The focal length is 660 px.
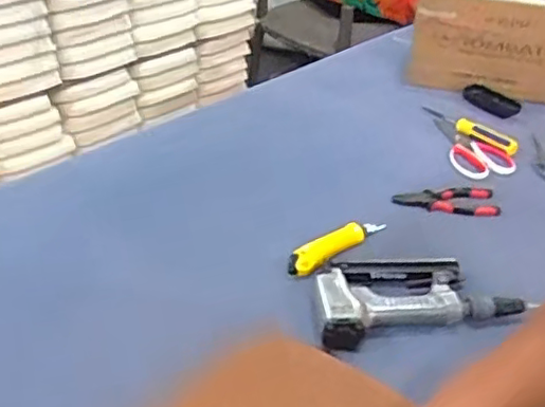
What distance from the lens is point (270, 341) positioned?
2.211 ft

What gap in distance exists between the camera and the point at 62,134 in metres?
1.778

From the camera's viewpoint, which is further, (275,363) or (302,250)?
(302,250)

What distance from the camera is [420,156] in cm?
112.8

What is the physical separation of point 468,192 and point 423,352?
327 millimetres

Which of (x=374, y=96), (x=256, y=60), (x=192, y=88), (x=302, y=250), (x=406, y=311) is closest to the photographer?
(x=406, y=311)

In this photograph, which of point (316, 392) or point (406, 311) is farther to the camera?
point (406, 311)

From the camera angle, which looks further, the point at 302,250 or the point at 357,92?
the point at 357,92

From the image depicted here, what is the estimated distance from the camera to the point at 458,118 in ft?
3.847

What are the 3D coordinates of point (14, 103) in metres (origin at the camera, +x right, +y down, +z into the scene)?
(-0.645, -0.252, 1.653)

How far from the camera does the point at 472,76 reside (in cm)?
122.2

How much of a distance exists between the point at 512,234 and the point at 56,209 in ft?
2.158

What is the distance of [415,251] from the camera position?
3.027ft

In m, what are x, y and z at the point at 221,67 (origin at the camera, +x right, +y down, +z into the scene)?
(-0.160, -0.429, 2.053)

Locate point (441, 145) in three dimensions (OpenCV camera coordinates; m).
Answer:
(0.297, -0.102, 1.139)

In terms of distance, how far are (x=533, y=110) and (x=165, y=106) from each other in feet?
3.663

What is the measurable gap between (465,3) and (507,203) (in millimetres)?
413

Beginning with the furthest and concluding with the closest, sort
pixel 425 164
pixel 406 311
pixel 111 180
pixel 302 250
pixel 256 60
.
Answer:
pixel 256 60 > pixel 425 164 > pixel 111 180 > pixel 302 250 > pixel 406 311

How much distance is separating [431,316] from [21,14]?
4.016ft

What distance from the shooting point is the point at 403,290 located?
0.815 m

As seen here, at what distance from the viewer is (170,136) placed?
1.084 m

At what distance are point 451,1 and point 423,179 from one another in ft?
1.149

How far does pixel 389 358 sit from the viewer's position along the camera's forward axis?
75.5cm
